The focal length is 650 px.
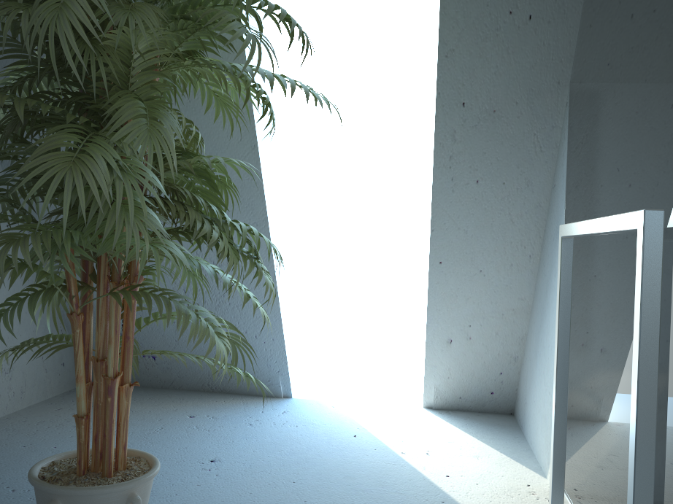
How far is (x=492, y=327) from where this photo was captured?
2.86 meters

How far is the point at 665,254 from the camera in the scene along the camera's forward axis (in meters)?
1.24

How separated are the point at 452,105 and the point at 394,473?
1306 mm

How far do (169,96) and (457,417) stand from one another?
204cm

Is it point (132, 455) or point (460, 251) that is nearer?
point (132, 455)

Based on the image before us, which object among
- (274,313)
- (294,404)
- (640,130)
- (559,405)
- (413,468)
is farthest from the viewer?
(294,404)

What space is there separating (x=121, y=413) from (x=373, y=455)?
4.03ft

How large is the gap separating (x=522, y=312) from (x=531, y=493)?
85cm

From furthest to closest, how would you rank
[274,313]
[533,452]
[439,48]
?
[274,313]
[533,452]
[439,48]

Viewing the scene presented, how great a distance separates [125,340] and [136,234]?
0.50 meters

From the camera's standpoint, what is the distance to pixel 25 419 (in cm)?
275

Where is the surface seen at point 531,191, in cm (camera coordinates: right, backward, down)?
(73, -243, -23)

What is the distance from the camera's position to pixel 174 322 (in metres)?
3.11

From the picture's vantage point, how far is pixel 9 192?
151cm

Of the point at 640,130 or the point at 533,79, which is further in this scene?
the point at 533,79

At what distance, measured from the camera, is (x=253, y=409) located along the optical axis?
307cm

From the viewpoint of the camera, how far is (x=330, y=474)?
224 centimetres

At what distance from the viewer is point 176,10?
1389 millimetres

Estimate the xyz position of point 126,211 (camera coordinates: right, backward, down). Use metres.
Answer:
(-0.36, -1.10, -0.07)

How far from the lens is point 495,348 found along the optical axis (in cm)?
293

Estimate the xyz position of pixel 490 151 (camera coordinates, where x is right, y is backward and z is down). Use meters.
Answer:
(0.56, -2.35, -0.37)

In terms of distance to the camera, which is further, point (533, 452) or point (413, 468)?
point (533, 452)

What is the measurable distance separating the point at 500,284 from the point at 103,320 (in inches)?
68.2
